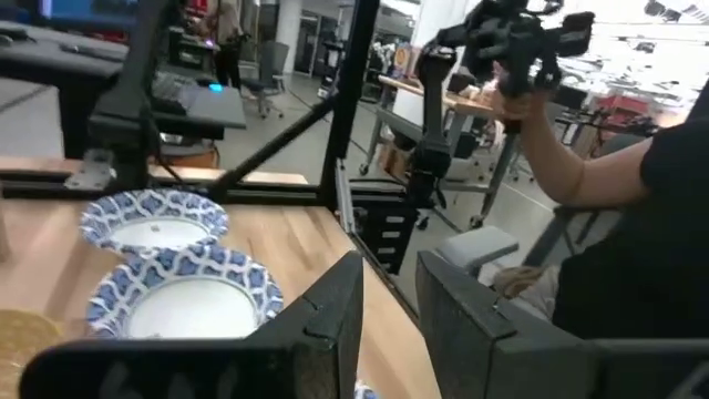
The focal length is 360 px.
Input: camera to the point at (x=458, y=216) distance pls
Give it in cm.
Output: Around 320.9 cm.
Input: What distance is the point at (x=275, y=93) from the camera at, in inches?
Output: Around 191.8 in.
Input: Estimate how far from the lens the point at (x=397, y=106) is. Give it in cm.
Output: Roughly 366.7 cm from the viewpoint.
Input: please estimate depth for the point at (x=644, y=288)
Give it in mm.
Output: 442 mm or so.
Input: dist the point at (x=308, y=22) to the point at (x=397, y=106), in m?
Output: Straight line: 2.482 m.
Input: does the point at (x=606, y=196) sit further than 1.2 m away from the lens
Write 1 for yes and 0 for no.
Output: 0
